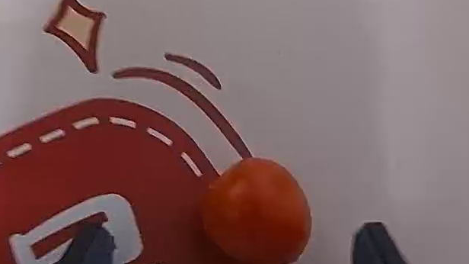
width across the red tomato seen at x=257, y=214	0.03 m
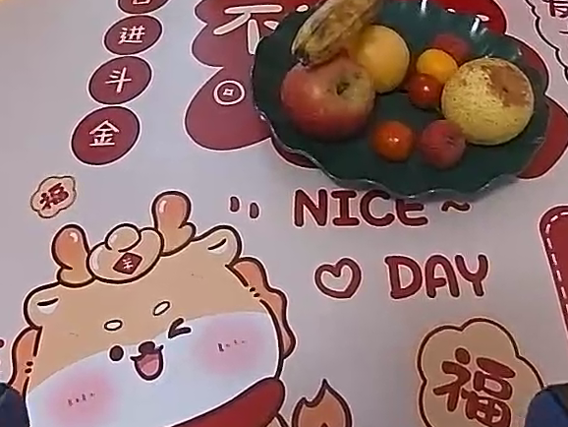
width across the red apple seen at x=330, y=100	0.06 m
